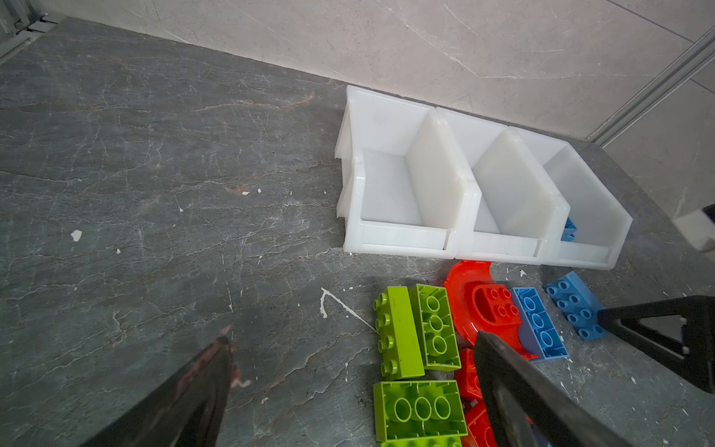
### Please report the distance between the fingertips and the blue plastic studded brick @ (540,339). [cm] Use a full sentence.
From the end effector fingertips to the blue plastic studded brick @ (540,339) it is 23.8 cm.

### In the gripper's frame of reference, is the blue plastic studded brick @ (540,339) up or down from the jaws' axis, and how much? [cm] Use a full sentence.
The gripper's vertical error to the blue plastic studded brick @ (540,339), expressed in its own frame, is 12.2 cm down.

